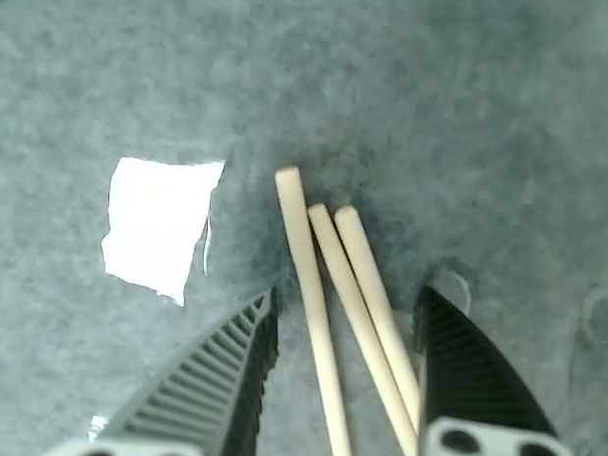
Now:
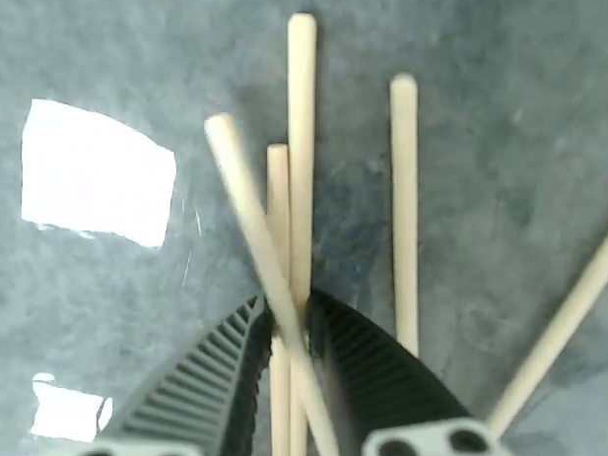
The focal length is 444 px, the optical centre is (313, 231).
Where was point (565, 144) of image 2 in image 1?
out of view
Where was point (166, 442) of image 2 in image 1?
on the gripper
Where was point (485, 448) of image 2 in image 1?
on the gripper
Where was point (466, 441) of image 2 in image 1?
on the gripper
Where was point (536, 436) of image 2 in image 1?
out of view
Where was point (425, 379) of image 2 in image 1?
on the gripper
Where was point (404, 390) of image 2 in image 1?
on the gripper
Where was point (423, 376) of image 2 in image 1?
on the gripper
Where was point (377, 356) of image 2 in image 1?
on the gripper
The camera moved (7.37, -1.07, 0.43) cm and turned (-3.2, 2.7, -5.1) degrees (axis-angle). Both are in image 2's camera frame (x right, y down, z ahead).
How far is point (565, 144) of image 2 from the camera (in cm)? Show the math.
Same point in image 1: out of view, so can't triangulate
Estimated depth ≈ 10.1 cm
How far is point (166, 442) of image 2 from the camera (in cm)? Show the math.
Same point in image 1: it moves with the camera, so can't triangulate
Estimated depth ≈ 7.4 cm
